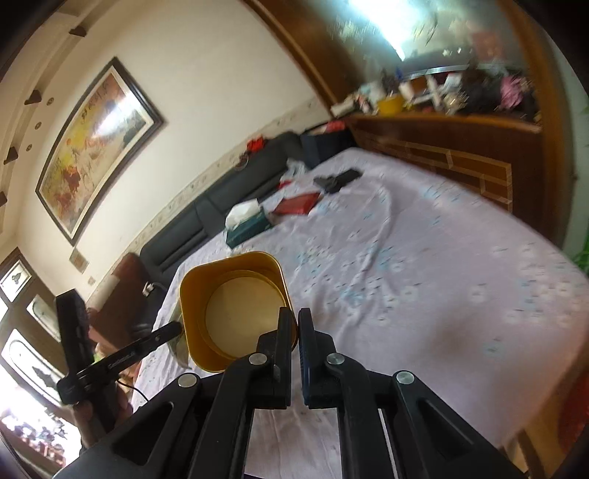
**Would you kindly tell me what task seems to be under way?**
A gripper seems to be moving a yellow-brown container over a table.

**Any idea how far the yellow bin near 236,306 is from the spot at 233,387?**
83 millimeters

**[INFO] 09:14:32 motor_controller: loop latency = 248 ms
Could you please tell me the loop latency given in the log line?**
248 ms

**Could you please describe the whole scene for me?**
A gripper is holding a yellow-brown container above a table covered with a pale flowered cloth in an indoor room. Behind the table there is a dark sofa against a light wall with a framed picture on it. On the other side, a wooden ledge is crowded with assorted small items.

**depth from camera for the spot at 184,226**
1694 millimeters

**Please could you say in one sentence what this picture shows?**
The picture shows a tilted view of a room where black gripper fingers hold a yellowish container over a cloth-covered table.

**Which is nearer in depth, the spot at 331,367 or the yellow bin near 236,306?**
The spot at 331,367

